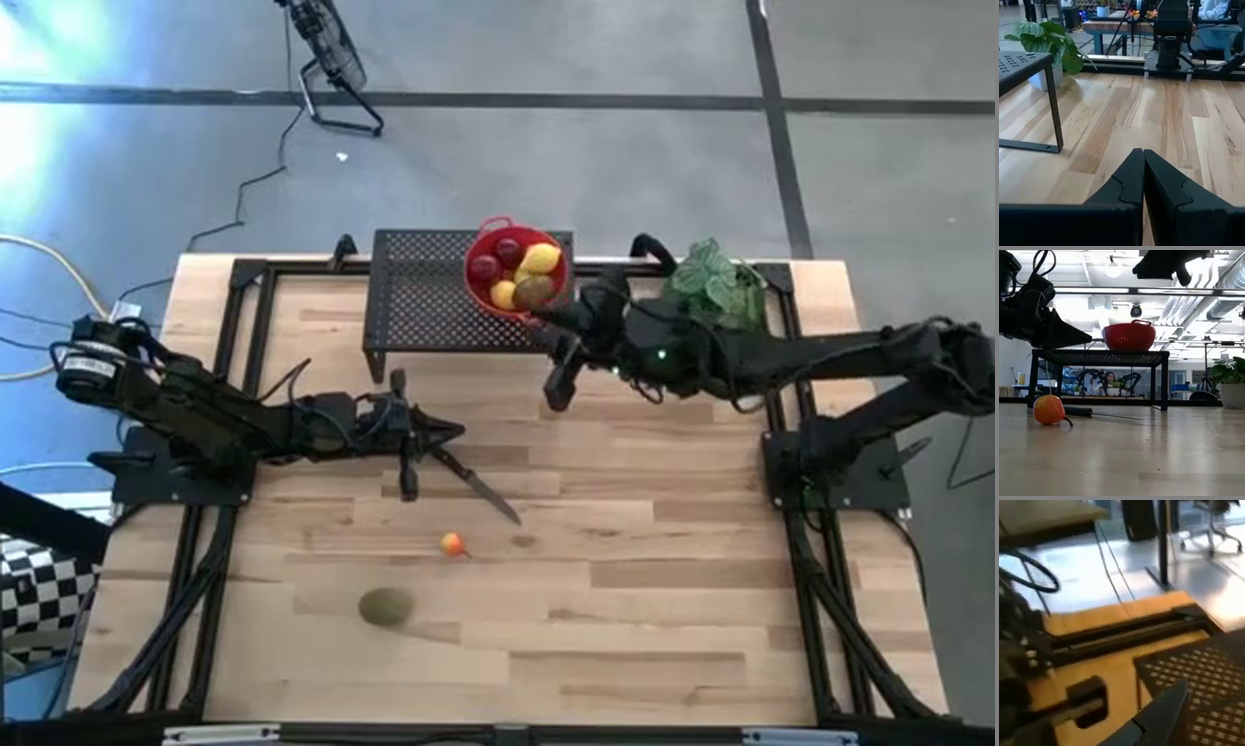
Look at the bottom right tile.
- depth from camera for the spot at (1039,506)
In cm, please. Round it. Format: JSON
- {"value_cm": 103}
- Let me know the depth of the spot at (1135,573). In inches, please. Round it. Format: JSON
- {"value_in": 118}
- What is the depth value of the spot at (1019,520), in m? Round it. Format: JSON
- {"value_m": 0.91}
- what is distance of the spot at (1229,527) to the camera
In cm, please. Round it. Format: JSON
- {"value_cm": 387}
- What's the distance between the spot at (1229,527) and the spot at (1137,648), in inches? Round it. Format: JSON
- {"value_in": 146}
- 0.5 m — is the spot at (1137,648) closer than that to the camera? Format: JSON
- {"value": false}
